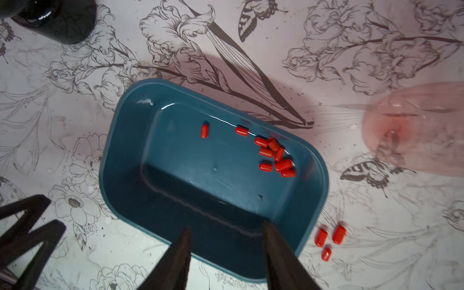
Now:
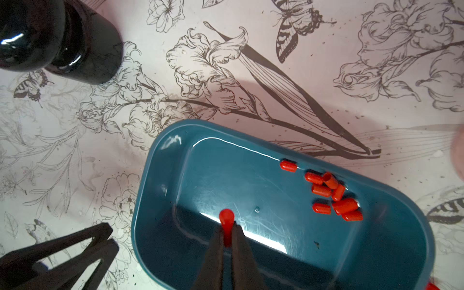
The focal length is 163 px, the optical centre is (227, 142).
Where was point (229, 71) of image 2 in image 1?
[197, 45]
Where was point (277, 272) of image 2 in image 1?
[228, 220]
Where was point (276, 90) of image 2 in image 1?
[236, 66]
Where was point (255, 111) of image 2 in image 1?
[218, 83]
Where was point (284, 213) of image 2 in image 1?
[237, 171]
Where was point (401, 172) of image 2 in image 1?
[326, 140]
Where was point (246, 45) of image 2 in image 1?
[213, 22]
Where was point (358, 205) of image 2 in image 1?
[293, 164]
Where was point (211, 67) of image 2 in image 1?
[181, 39]
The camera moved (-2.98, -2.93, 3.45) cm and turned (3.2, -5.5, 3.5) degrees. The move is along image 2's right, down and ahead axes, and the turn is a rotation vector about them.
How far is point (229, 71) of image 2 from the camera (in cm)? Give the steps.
Same point in image 1: (197, 45)
Lens distortion: small, but non-square pixels can throw off triangulation
Depth by eye ≈ 20.5 cm
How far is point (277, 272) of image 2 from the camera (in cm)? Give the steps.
Same point in image 1: (228, 220)
Lens distortion: small, but non-square pixels can throw off triangulation
Depth by eye ≈ 20.4 cm
